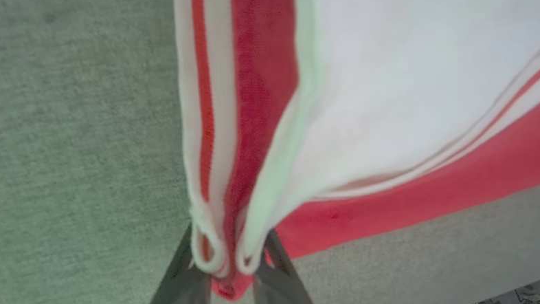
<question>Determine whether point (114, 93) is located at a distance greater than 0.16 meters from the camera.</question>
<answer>no</answer>
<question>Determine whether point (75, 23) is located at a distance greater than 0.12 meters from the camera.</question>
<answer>no</answer>
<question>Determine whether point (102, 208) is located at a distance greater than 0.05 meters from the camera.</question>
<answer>yes</answer>
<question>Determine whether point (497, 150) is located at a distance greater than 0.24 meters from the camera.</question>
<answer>no</answer>
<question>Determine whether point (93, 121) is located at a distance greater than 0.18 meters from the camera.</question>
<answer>no</answer>
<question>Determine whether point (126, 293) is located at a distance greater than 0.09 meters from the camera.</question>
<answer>yes</answer>
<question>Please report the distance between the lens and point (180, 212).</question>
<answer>Point (180, 212) sits about 0.112 meters away.</answer>
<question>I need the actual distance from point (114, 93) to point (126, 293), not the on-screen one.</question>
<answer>I get 0.074 meters.</answer>
